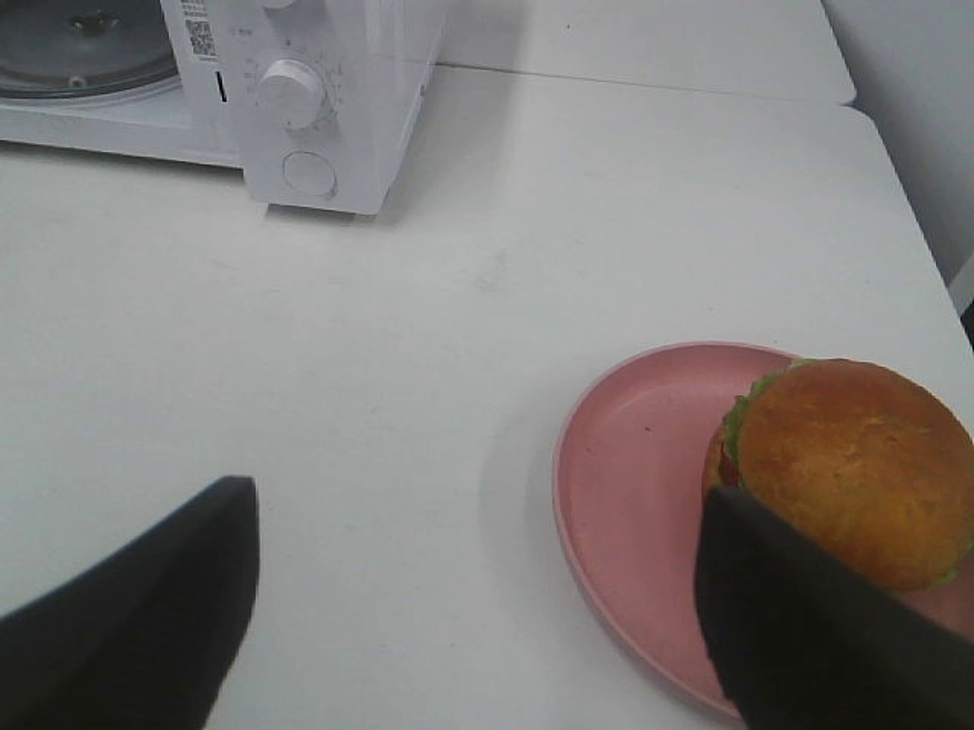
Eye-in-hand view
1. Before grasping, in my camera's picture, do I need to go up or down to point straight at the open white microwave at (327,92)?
Up
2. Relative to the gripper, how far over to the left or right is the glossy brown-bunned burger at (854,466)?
0.147m right
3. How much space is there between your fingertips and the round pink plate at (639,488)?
0.289m
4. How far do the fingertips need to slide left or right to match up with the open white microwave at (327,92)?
0.088m left
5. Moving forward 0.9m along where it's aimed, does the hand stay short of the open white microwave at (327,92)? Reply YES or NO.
NO
